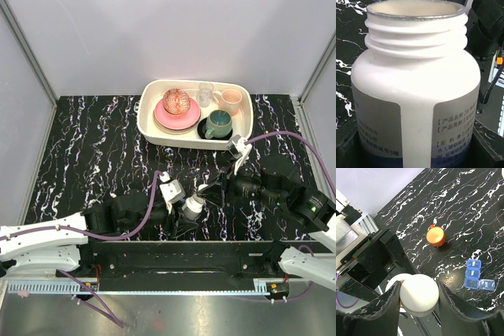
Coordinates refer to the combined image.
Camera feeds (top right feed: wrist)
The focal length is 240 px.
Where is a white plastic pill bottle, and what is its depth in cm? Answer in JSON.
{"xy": [416, 112], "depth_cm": 7.7}
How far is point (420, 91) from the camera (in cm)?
7.5
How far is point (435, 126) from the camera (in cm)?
8.1
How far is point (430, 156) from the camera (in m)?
0.087
